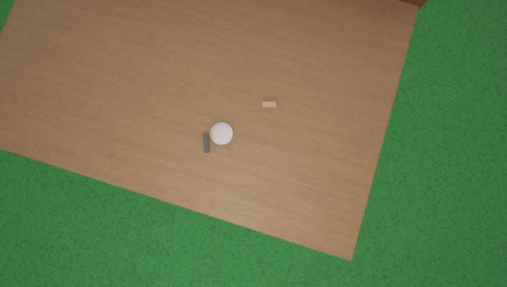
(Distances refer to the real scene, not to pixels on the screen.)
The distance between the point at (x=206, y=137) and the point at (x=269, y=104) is 291 mm.
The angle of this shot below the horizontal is 84°.
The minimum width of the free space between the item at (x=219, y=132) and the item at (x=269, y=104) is 155 mm.
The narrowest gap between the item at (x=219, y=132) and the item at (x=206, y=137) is 12 mm.
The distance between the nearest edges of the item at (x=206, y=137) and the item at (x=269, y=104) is 249 mm.
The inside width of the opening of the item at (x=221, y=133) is 81 mm.
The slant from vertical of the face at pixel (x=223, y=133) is 90°.
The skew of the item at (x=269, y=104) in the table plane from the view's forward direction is 90°.
